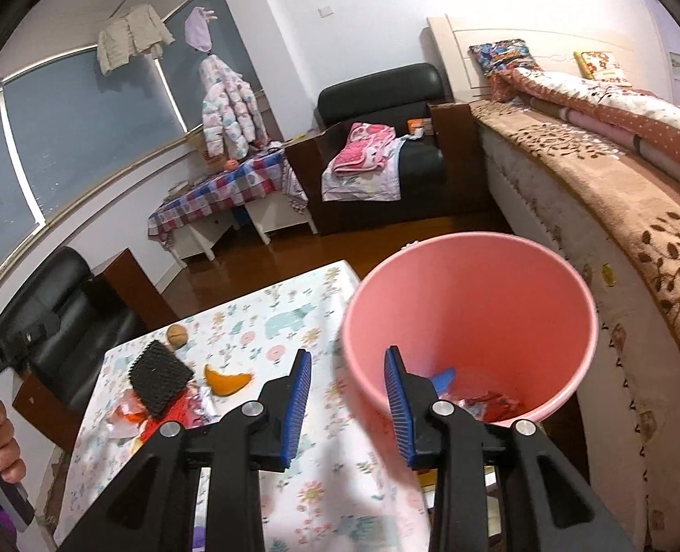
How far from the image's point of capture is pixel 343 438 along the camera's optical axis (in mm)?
187

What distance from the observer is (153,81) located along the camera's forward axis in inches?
63.83

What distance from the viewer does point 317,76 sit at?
1563 millimetres

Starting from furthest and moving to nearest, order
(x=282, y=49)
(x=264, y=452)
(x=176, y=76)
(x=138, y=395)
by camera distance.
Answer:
1. (x=176, y=76)
2. (x=282, y=49)
3. (x=138, y=395)
4. (x=264, y=452)

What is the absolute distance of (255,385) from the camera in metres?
0.27

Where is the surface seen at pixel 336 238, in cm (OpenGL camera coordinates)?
(-1.8, 20.0, -149.1)

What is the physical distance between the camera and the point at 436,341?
0.35 m

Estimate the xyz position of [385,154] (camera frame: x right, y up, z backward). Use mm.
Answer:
(204, 551, -1174)

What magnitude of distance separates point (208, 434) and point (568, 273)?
278 mm

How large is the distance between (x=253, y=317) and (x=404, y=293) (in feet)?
0.64

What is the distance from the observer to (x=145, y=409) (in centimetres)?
24.7

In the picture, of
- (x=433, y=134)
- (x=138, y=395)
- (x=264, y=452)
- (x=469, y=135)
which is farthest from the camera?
(x=433, y=134)

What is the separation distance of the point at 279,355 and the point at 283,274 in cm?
114.9

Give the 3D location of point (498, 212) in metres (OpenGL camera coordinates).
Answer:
(0.744, 0.308, -1.152)

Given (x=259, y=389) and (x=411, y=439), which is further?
(x=259, y=389)

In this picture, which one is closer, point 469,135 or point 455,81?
point 469,135

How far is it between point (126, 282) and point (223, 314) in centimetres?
94.9

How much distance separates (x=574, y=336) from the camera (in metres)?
0.17

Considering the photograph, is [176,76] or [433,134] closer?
[433,134]

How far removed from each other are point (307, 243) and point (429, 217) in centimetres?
68.0

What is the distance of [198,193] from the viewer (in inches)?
60.75

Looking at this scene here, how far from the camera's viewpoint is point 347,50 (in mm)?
1406

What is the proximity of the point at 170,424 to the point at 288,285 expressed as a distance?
12.13 inches
